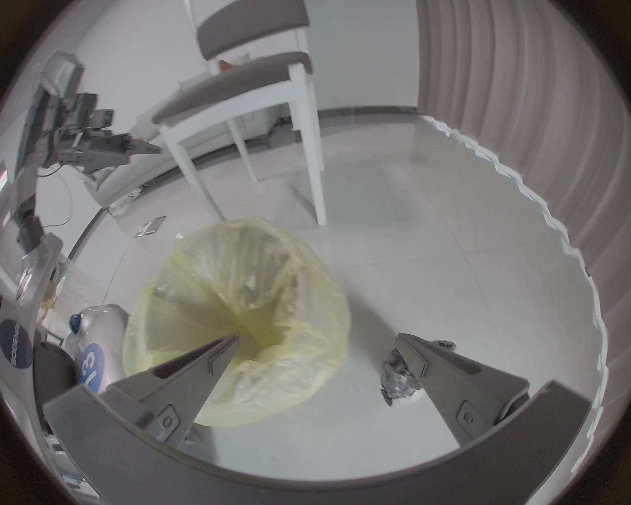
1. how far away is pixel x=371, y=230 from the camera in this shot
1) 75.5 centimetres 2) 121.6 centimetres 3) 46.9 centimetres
3
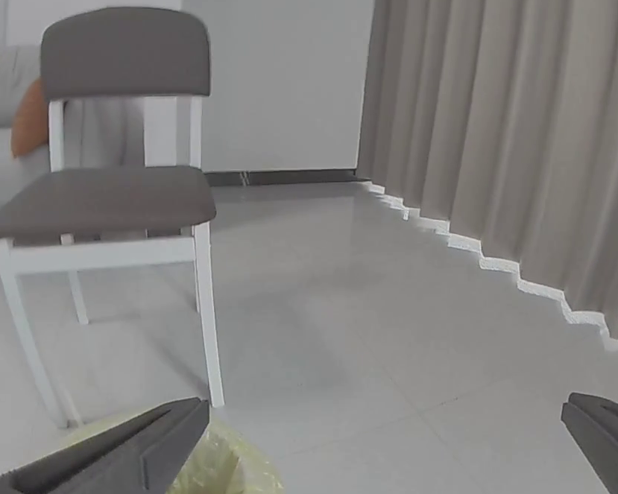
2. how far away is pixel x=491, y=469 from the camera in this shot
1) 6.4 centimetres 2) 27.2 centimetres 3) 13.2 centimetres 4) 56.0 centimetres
4
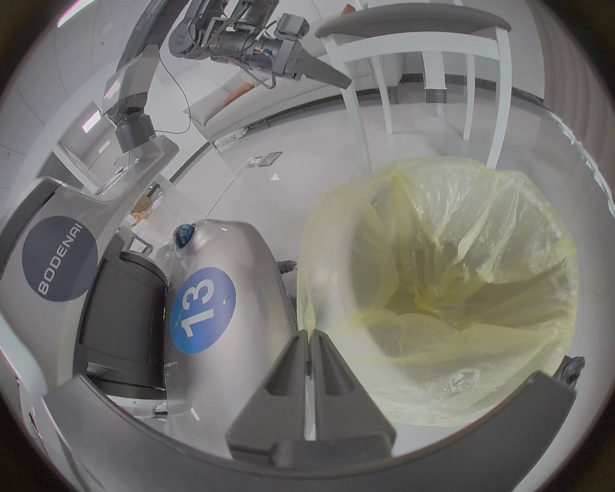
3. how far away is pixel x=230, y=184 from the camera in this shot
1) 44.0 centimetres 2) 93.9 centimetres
2
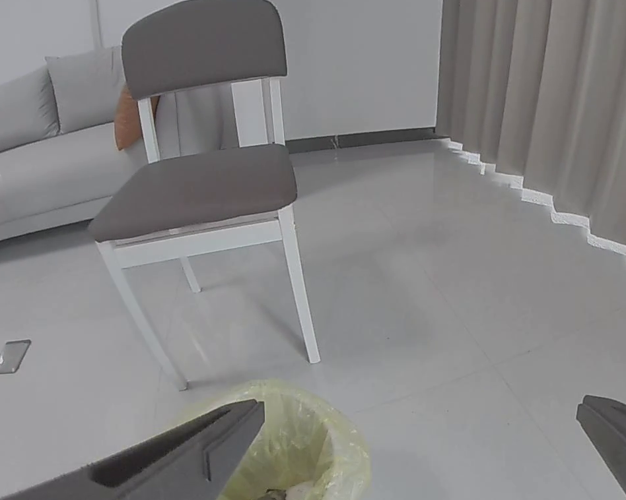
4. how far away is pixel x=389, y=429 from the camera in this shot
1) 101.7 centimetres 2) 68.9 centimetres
2
